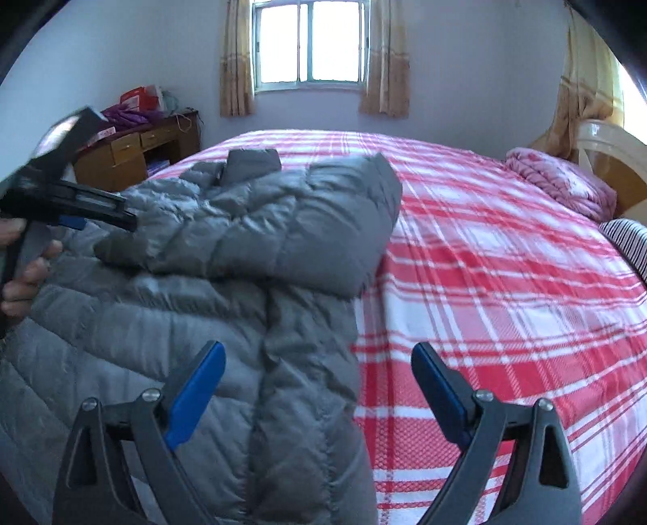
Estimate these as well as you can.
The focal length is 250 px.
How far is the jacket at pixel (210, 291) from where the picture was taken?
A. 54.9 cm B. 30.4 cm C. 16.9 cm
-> C.
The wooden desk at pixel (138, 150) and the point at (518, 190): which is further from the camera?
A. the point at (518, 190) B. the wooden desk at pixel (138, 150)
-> B.
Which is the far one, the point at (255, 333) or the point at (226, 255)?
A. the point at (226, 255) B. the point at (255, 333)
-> A.
